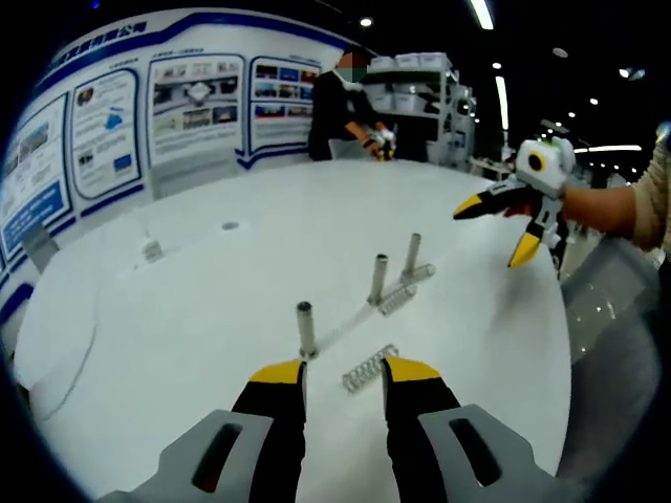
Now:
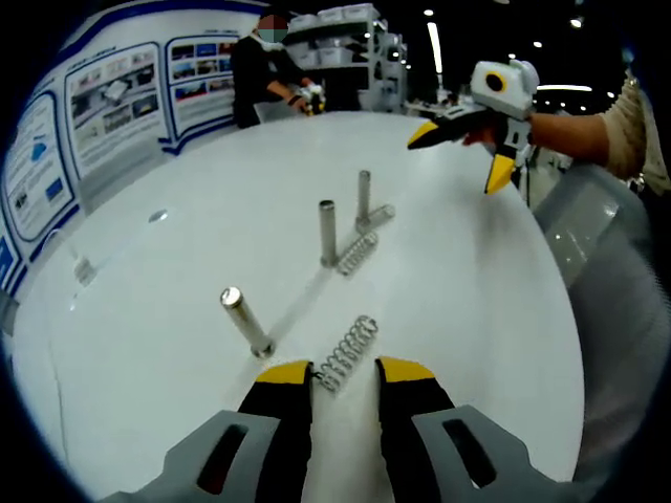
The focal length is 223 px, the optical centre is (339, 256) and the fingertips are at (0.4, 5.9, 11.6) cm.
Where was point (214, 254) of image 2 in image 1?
[280, 272]
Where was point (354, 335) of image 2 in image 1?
[380, 357]
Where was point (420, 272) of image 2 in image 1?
[444, 323]
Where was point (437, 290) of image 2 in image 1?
[454, 339]
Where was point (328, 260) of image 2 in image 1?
[373, 299]
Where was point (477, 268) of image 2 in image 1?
[493, 328]
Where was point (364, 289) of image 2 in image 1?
[397, 327]
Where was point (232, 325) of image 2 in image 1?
[294, 327]
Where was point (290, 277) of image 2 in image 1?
[341, 305]
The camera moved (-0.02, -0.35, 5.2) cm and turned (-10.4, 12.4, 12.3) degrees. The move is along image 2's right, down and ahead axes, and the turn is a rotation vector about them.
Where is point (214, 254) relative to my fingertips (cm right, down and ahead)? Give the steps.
Match in image 1: (280, 272)
Lens distortion: too large to triangulate
Estimated depth ≈ 20.7 cm
Right of the camera ≈ -13.0 cm
Down from the camera ≈ -0.3 cm
Offset = (right, down, depth) - fingertips = (-13.0, -0.3, 20.7) - (0.4, 5.9, 11.6) = (-13.4, -6.2, 9.1) cm
If I closed now, would that point be between the fingertips? no
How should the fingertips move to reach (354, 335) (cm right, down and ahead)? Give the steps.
Match in image 1: (380, 357)
Lens distortion: too large to triangulate
Estimated depth ≈ 14.1 cm
Right of the camera ≈ 1.0 cm
Down from the camera ≈ 5.3 cm
Offset = (right, down, depth) - fingertips = (1.0, 5.3, 14.1) - (0.4, 5.9, 11.6) = (0.6, -0.6, 2.5) cm
If I closed now, would that point be between the fingertips? no
